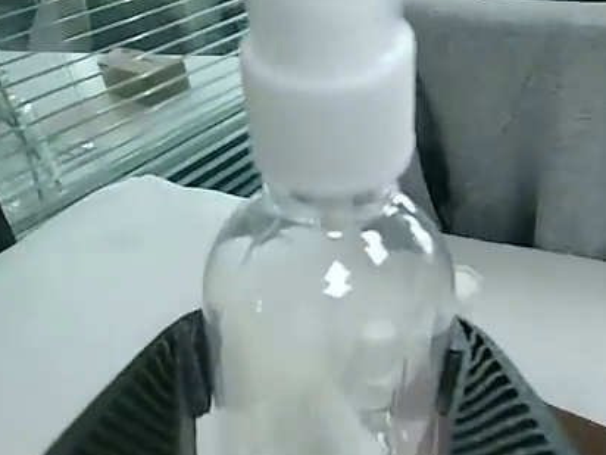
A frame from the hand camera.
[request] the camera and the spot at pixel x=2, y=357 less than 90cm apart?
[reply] Yep
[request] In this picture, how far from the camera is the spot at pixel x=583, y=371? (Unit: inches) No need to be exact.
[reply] The camera is 15in from the spot at pixel x=583, y=371.
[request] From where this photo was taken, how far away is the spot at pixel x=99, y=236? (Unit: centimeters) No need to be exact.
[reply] 61cm, roughly.
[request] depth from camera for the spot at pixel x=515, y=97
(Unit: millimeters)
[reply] Its depth is about 480mm.
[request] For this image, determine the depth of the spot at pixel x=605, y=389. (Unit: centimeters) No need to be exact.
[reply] It's about 38cm away.
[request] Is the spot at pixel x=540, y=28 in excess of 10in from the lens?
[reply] Yep
